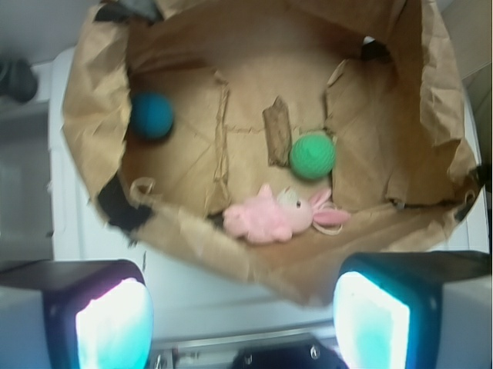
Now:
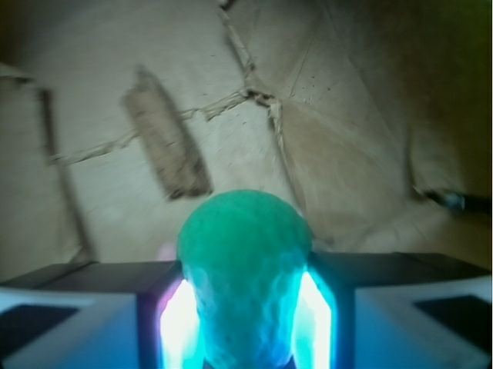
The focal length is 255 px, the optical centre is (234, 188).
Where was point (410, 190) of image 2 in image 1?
[383, 197]
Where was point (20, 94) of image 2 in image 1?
[214, 86]
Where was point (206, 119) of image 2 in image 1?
[299, 132]
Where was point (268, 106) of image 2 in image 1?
[331, 137]
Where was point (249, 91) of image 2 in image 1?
[324, 127]
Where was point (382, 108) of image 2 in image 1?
[383, 156]
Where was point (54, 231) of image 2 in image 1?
[211, 160]
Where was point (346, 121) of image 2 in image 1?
[364, 156]
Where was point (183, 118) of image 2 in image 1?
[291, 129]
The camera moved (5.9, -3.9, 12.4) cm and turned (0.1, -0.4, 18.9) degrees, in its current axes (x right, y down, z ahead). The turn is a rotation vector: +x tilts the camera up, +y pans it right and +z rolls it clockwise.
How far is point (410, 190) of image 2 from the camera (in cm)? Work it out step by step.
Match in image 1: (383, 197)
Lens distortion: too large to triangulate
Depth: about 11.6 cm
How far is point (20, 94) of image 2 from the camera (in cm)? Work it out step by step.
Match in image 1: (214, 86)
Lens distortion: too large to triangulate
Depth: about 11.7 cm
